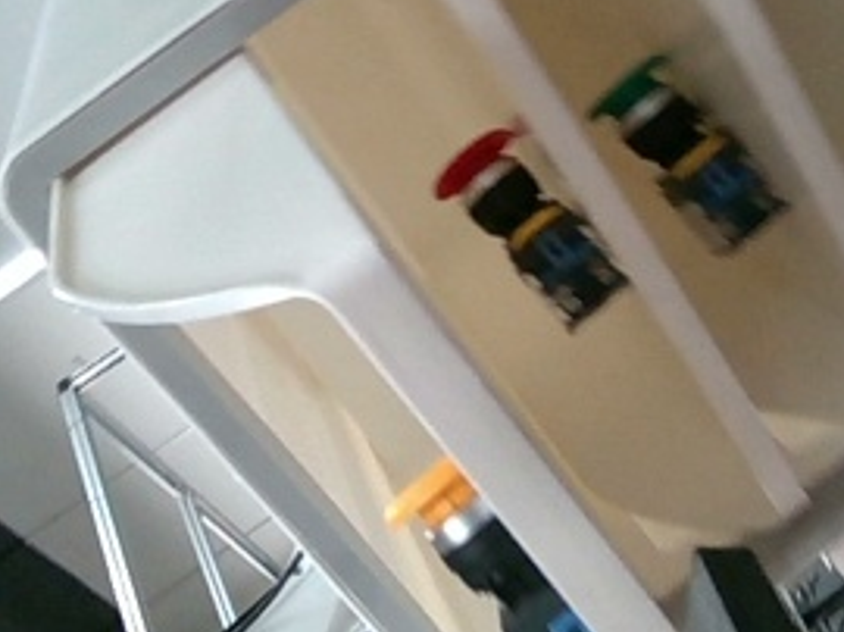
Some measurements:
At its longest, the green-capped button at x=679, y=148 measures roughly 7.8 cm.
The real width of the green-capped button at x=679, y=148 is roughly 3.1 cm.
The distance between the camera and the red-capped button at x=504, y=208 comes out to 45.5 cm.
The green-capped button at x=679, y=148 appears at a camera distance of 46.2 cm.
